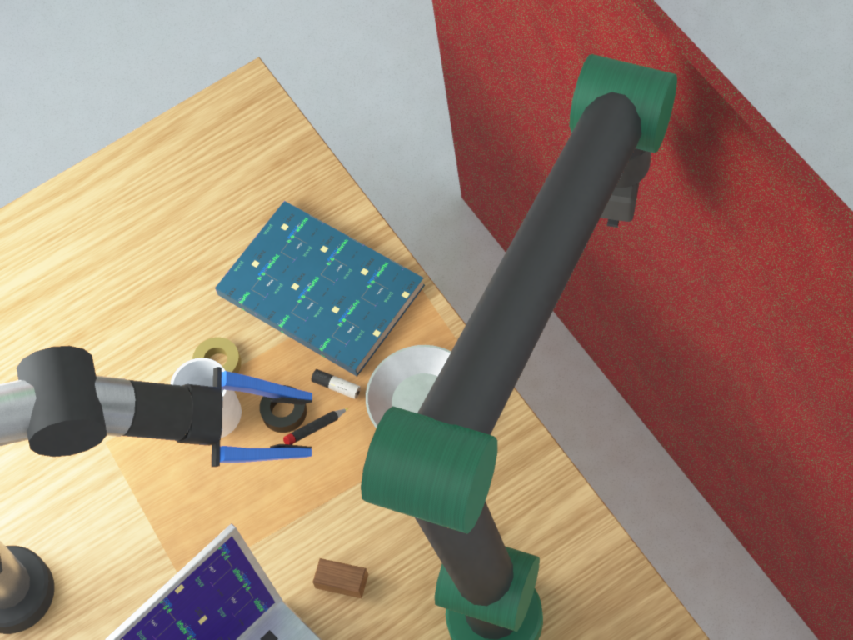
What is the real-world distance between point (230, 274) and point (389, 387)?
0.915 feet

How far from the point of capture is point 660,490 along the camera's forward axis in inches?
115.74

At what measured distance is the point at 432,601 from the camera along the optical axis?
214.8 centimetres

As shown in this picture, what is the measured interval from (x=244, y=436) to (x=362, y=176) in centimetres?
110.1

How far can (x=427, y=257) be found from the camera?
319.0cm

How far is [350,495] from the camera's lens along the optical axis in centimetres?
222.3

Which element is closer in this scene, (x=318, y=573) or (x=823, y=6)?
(x=318, y=573)

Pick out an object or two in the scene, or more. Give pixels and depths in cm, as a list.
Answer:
- marker (313, 427): 200.1 cm
- block (340, 578): 214.4 cm

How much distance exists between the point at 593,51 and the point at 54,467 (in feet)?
2.907

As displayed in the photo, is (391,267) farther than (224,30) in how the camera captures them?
No

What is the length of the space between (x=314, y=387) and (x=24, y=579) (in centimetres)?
44.4

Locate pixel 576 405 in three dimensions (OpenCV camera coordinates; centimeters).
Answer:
(26.0, 14.9, 302.6)

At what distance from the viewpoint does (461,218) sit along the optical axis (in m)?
3.221

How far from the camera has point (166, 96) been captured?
134.38 inches

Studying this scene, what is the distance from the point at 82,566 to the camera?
7.262ft

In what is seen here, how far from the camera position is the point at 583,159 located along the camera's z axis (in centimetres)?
180.4

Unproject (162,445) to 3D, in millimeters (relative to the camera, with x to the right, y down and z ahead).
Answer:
(-347, 164, 2280)

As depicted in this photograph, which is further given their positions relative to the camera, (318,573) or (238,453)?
(318,573)
